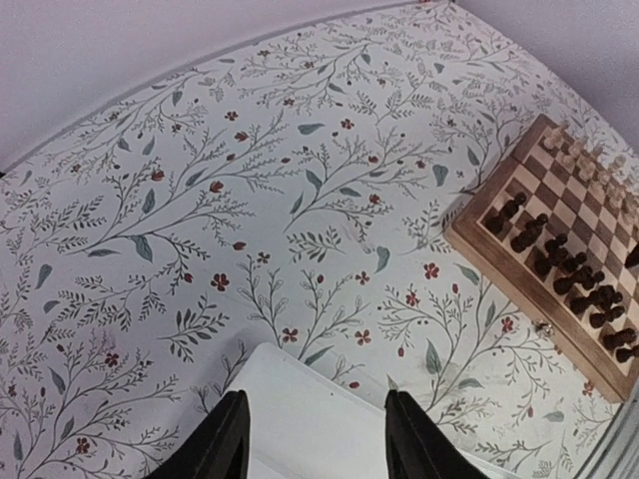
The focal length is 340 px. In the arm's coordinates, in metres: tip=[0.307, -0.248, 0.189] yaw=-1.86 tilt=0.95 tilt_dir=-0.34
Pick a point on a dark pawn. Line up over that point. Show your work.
Dark pawn: at (597, 318)
Going straight down, the gripper lands at: (305, 405)
Error right in the image ≈ 0.293 m
Error up in the image ≈ 0.047 m
Image right, in the arm's axes = (cos(yaw), sin(yaw)) = (cos(-1.86), sin(-1.86)) = (-0.285, -0.958)
Image up, in the arm's axes = (-sin(yaw), cos(yaw)) = (0.958, -0.285)
Move = error right × image right + error up × image up = 0.293 × (-0.285, -0.958) + 0.047 × (0.958, -0.285) = (-0.038, -0.294) m
Goal = tip + move = (0.307, -0.248) + (-0.038, -0.294) = (0.269, -0.542) m
Distance to move = √((-0.038)² + (-0.294)²) = 0.296 m
Lined up already (within 0.02 m)? 0.296 ≥ 0.02, so no
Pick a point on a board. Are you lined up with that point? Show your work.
Board: at (580, 214)
Going straight down, the gripper lands at: (305, 405)
Error right in the image ≈ 0.326 m
Error up in the image ≈ 0.176 m
Image right, in the arm's axes = (cos(yaw), sin(yaw)) = (cos(-1.86), sin(-1.86)) = (-0.285, -0.958)
Image up, in the arm's axes = (-sin(yaw), cos(yaw)) = (0.958, -0.285)
Move = error right × image right + error up × image up = 0.326 × (-0.285, -0.958) + 0.176 × (0.958, -0.285) = (0.076, -0.362) m
Goal = tip + move = (0.307, -0.248) + (0.076, -0.362) = (0.383, -0.610) m
Distance to move = √(0.076² + (-0.362)²) = 0.370 m
Lined up (within 0.02 m)? 0.370 ≥ 0.02, so no
